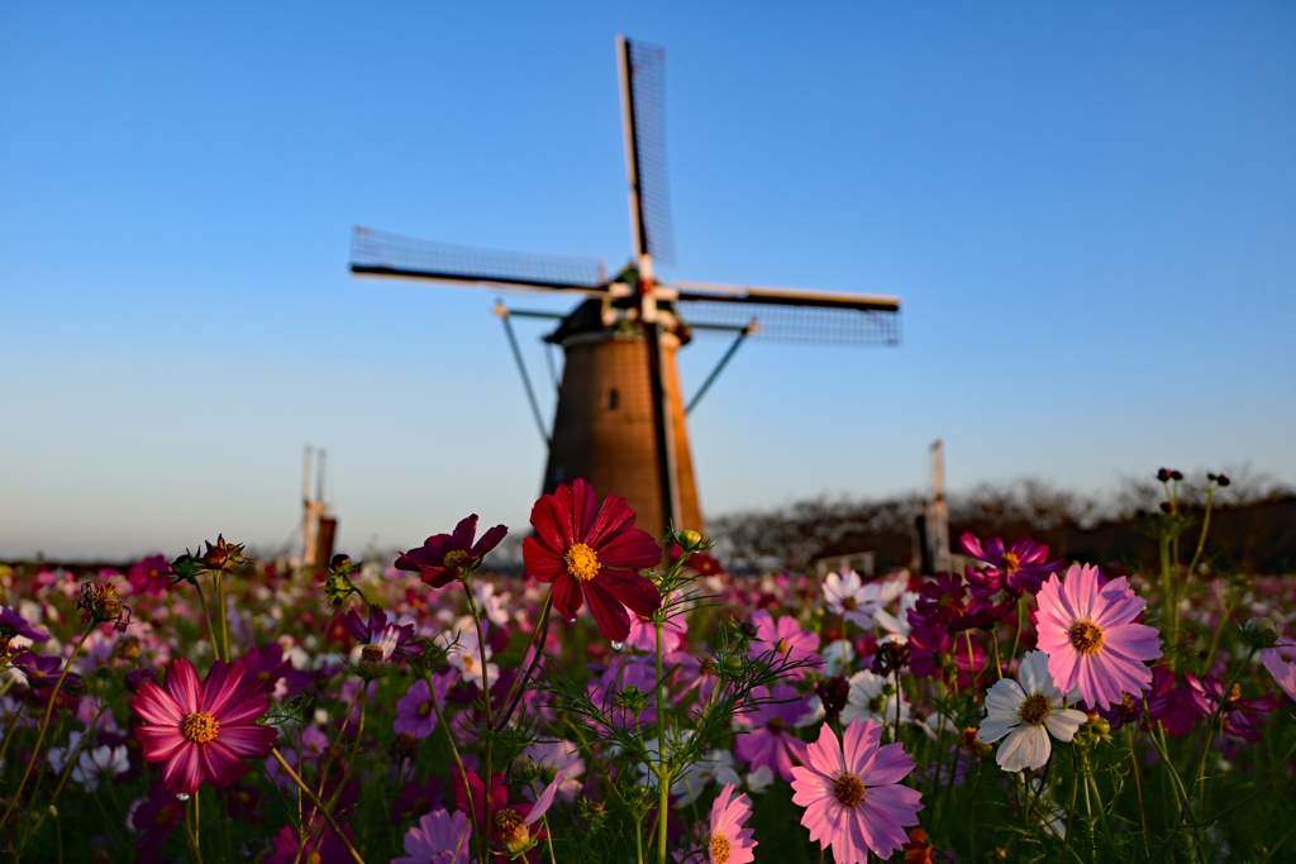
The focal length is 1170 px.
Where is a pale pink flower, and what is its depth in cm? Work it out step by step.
Position in the image: (1095, 636)
Edge pixels: (1056, 574), (1127, 692)
Size in pixels = sqrt((1127 - 1056)^2 + (692 - 574)^2) = 138 px
True size ≈ 7.7 cm
Depth = focal length * true size / size in pixels = 1170 * 7.7 / 138 = 65.3 cm
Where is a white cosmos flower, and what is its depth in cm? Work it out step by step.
Position in the image: (1028, 715)
Edge pixels: (1014, 771), (1042, 652)
Size in pixels = sqrt((1042 - 1014)^2 + (771 - 652)^2) = 122 px
True size ≈ 7.2 cm
Depth = focal length * true size / size in pixels = 1170 * 7.2 / 122 = 69.0 cm
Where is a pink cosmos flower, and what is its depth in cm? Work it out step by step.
Position in the image: (204, 725)
Edge pixels: (137, 736), (268, 709)
Size in pixels = sqrt((268 - 137)^2 + (736 - 709)^2) = 134 px
True size ≈ 6.8 cm
Depth = focal length * true size / size in pixels = 1170 * 6.8 / 134 = 59.4 cm
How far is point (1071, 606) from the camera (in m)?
0.66
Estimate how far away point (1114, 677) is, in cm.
65.2
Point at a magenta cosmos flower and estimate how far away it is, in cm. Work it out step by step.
Position in the image: (592, 557)
Edge pixels: (547, 495), (639, 615)
Size in pixels = sqrt((639 - 547)^2 + (615 - 495)^2) = 151 px
True size ≈ 7.6 cm
Depth = focal length * true size / size in pixels = 1170 * 7.6 / 151 = 58.9 cm
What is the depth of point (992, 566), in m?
0.75
